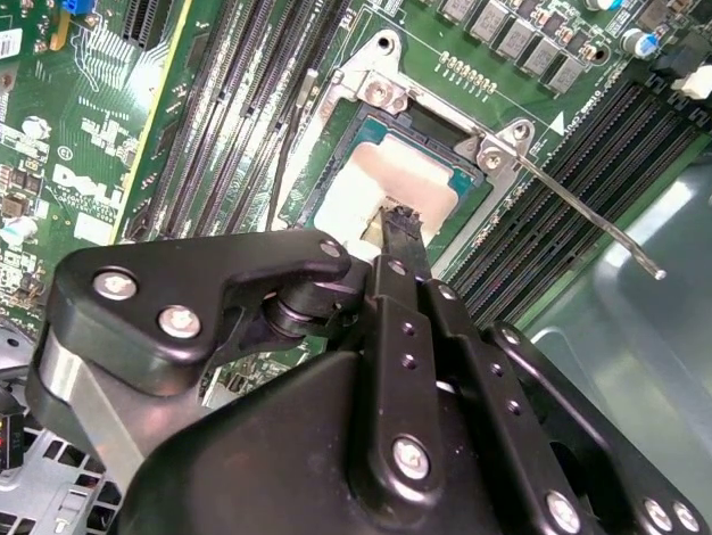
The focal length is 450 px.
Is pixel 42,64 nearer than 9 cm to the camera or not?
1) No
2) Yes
1
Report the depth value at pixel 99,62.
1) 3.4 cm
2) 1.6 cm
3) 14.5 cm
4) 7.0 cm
3
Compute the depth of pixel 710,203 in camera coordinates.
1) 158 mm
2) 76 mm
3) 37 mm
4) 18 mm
1
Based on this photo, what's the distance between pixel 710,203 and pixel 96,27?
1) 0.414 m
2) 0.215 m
2
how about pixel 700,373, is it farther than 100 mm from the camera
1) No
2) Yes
2
